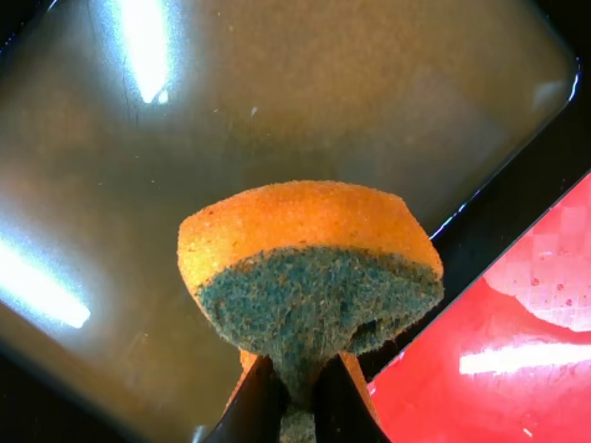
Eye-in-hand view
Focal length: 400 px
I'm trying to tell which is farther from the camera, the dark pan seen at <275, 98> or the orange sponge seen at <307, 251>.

dark pan

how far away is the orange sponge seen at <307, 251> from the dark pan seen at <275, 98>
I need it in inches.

4.2

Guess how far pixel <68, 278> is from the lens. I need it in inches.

6.7

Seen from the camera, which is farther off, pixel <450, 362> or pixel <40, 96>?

pixel <450, 362>

